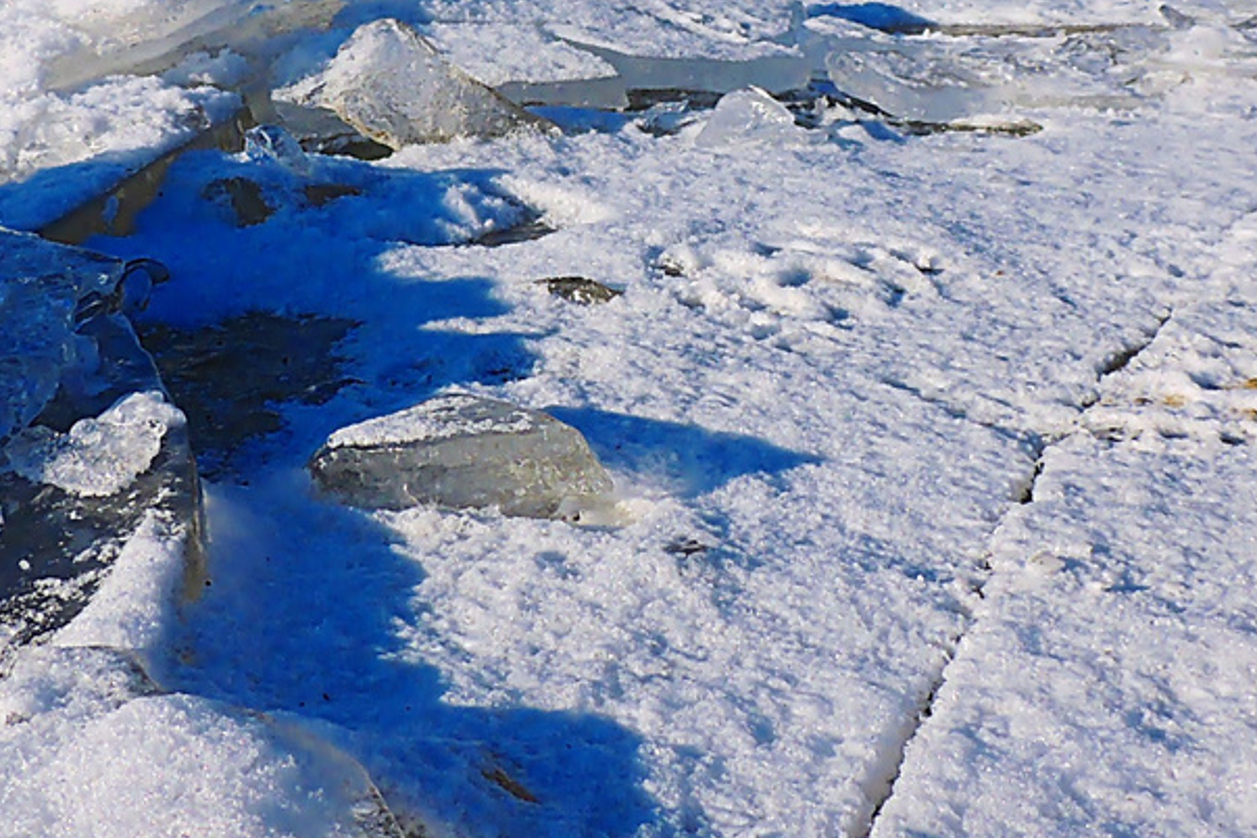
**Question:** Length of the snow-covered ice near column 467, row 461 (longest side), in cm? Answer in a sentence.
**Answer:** It's 39 cm long.

